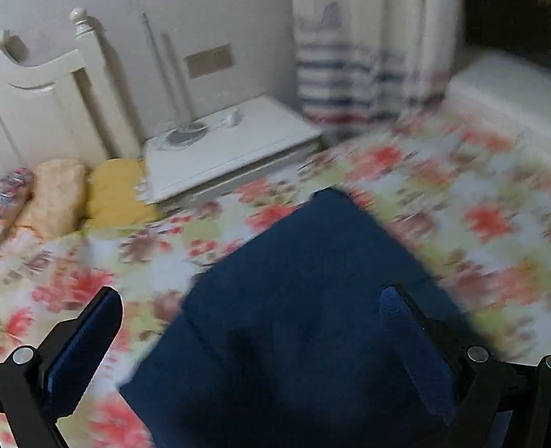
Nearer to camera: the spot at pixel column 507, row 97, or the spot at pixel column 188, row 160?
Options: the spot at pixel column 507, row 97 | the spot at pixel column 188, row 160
the spot at pixel column 507, row 97

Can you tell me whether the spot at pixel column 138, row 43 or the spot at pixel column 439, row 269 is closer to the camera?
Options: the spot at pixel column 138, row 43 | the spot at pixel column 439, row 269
the spot at pixel column 439, row 269

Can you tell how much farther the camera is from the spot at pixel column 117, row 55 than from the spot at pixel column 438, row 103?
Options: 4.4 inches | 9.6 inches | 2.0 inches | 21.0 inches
9.6 inches

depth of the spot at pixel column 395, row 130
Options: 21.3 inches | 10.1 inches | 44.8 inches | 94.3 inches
21.3 inches

